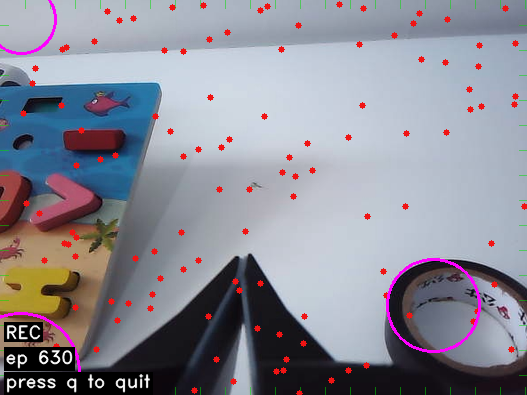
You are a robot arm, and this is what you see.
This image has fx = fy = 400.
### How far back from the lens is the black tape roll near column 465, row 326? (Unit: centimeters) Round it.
Close to 19 cm.

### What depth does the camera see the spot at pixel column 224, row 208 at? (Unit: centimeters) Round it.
I'd say 27 cm.

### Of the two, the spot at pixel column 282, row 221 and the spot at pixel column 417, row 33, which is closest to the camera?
The spot at pixel column 282, row 221 is closest.

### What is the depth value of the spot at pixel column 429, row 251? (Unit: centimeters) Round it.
The camera is 23 cm from the spot at pixel column 429, row 251.

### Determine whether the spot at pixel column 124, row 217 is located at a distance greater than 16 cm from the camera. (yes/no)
yes

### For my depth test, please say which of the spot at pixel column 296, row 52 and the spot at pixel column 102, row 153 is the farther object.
The spot at pixel column 296, row 52, it's more distant.

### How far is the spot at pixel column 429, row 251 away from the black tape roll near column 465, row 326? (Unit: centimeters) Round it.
Straight line: 5 cm.

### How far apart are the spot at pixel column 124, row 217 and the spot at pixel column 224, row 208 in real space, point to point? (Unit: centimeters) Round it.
They're about 7 cm apart.

